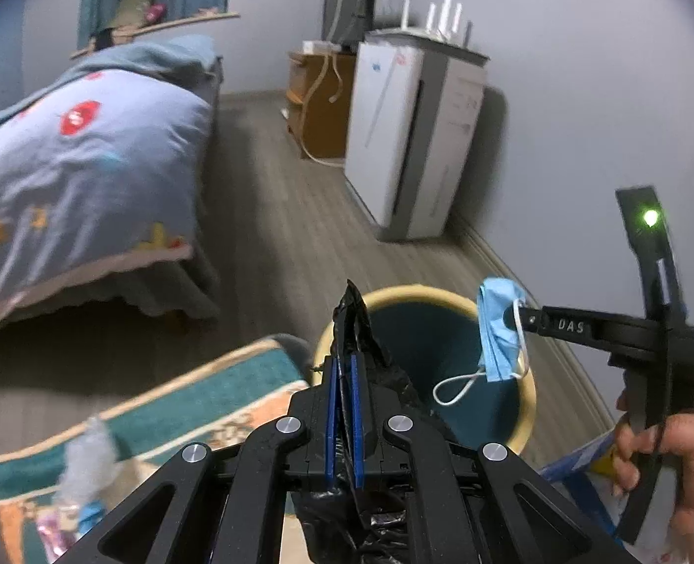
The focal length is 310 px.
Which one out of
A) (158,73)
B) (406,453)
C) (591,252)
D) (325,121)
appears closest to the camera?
(406,453)

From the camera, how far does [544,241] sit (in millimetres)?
633

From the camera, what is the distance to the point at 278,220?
93.7cm

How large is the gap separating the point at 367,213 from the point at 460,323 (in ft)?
2.094

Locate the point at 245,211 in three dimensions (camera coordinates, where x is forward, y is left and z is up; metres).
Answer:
(0.959, 0.337, 0.236)

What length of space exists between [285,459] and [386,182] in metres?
0.805

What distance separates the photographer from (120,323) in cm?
58.4

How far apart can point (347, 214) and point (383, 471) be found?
0.977 metres

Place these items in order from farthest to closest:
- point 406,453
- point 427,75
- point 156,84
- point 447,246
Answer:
point 447,246 > point 427,75 > point 156,84 > point 406,453

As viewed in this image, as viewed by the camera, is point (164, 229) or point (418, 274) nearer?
point (164, 229)

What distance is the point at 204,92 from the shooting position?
649mm

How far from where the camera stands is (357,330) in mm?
124

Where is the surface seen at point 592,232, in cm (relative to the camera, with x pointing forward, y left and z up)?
(49.2, -52.9, 11.1)

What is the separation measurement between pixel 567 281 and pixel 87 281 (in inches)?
37.68

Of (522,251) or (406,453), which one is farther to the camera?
(522,251)

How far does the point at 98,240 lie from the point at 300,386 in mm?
335

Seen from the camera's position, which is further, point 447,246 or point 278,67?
point 278,67

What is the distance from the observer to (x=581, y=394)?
53.0 cm

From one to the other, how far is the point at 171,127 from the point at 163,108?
41 mm

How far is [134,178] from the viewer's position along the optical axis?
0.971 ft

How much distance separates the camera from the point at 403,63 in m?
0.577

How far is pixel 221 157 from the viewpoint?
1.291 metres

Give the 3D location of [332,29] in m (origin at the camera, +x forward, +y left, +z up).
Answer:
(0.951, 0.060, 1.057)
